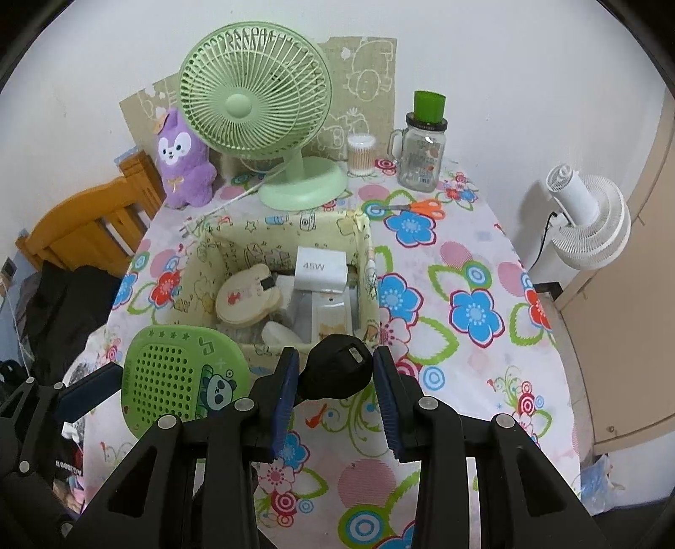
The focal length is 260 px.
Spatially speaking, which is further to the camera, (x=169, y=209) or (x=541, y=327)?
(x=169, y=209)

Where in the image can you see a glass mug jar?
(422, 156)

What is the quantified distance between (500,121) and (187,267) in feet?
2.265

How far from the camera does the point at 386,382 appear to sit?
0.301ft

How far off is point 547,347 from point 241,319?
389 millimetres

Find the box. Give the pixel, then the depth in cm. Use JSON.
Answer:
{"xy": [363, 236], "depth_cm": 26.1}

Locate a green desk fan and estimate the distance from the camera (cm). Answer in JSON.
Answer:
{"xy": [257, 109], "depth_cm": 24.6}

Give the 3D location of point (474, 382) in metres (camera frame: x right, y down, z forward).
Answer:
(0.158, 0.106, 0.252)

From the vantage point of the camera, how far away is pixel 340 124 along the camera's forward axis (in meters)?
0.465

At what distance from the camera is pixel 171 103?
1.179ft

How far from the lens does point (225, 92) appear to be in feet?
0.730

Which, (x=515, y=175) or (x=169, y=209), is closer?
(x=169, y=209)

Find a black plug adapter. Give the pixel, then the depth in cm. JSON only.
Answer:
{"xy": [337, 371], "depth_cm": 11.6}

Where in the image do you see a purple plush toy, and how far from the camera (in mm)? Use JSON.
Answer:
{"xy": [183, 159], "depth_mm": 397}

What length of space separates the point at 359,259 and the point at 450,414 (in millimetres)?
232

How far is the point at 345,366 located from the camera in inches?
4.58

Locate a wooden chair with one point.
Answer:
(83,227)

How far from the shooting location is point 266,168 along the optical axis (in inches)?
21.19

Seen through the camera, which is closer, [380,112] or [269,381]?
[269,381]

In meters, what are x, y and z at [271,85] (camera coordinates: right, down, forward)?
(-0.072, -0.230, 0.220)

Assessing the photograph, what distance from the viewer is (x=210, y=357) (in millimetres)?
115

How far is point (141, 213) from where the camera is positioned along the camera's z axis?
57.7cm

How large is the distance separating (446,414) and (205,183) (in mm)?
546
